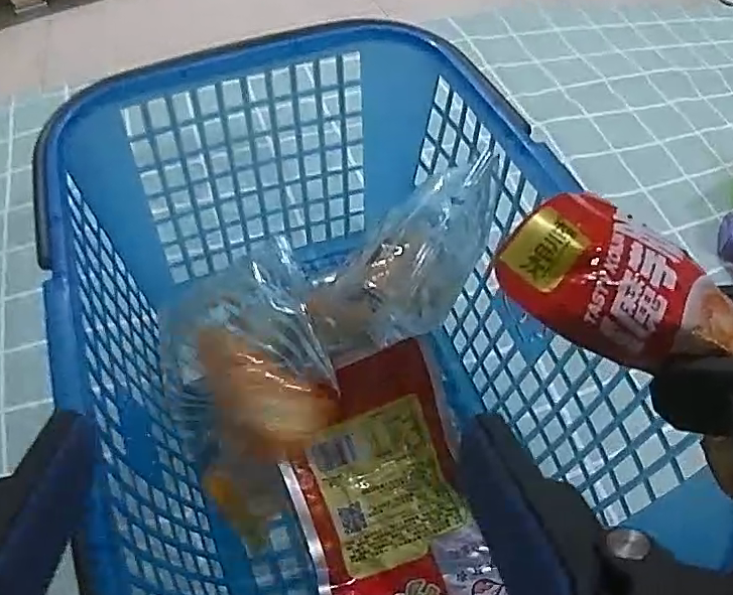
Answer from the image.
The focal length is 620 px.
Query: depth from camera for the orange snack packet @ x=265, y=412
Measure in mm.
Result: 242 mm
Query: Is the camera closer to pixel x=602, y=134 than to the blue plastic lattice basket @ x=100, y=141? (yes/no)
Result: No
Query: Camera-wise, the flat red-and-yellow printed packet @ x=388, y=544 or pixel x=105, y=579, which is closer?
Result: Pixel x=105, y=579
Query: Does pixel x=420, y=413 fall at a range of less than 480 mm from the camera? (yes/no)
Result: Yes
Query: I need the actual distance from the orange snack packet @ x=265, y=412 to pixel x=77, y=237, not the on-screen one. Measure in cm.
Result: 10.0 cm
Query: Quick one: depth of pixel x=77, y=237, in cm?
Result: 19.9 cm
